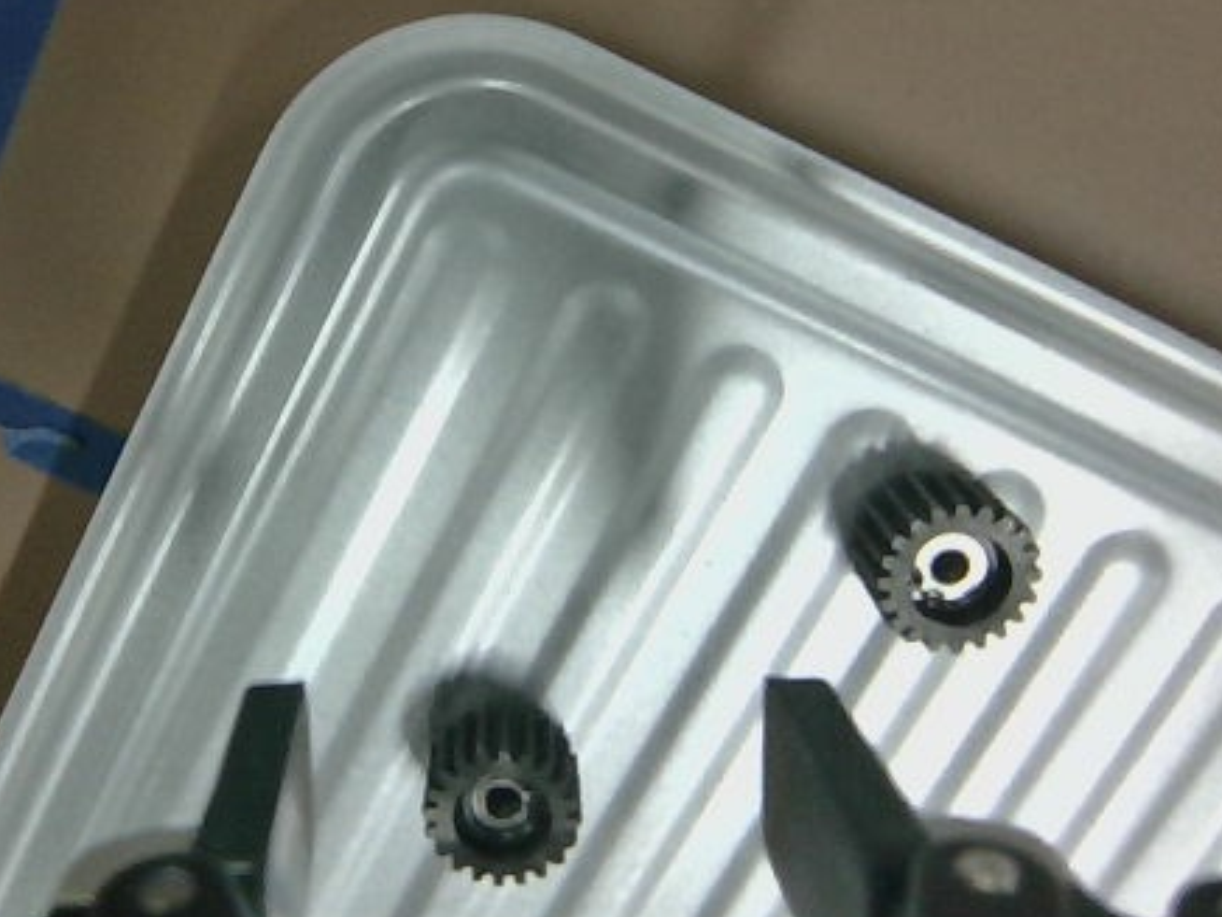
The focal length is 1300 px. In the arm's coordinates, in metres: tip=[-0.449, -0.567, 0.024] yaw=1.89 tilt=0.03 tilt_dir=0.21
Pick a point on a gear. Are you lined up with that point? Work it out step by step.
Gear: at (503, 786)
Where the gripper would land: (521, 663)
Error right in the picture ≈ -0.003 m
Error up in the picture ≈ -0.016 m
Picture right, in the arm's axes = (cos(yaw), sin(yaw)) = (cos(1.89), sin(1.89)) = (-0.314, 0.949)
Picture up, in the arm's axes = (-sin(yaw), cos(yaw)) = (-0.949, -0.314)
Move = error right · picture right + error up · picture up = -0.003 · (-0.314, 0.949) + (-0.016) · (-0.949, -0.314) = (0.016, 0.002) m
Target = tip + move = (-0.449, -0.567) + (0.016, 0.002) = (-0.433, -0.565) m
Length of the move = √(0.016² + 0.002²) = 0.016 m
Lined up (within 0.02 m)? 0.016 < 0.02, so yes
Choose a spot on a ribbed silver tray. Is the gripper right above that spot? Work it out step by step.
Ribbed silver tray: at (539, 351)
Where the gripper would land: (521, 663)
Error right in the picture ≈ 0.003 m
Error up in the picture ≈ 0.045 m
Picture right, in the arm's axes = (cos(yaw), sin(yaw)) = (cos(1.89), sin(1.89)) = (-0.314, 0.949)
Picture up, in the arm's axes = (-sin(yaw), cos(yaw)) = (-0.949, -0.314)
Move = error right · picture right + error up · picture up = 0.003 · (-0.314, 0.949) + 0.045 · (-0.949, -0.314) = (-0.044, -0.011) m
Target = tip + move = (-0.449, -0.567) + (-0.044, -0.011) = (-0.493, -0.578) m
Length of the move = √((-0.044)² + (-0.011)²) = 0.045 m
Lined up (within 0.02 m)? 0.045 ≥ 0.02, so no
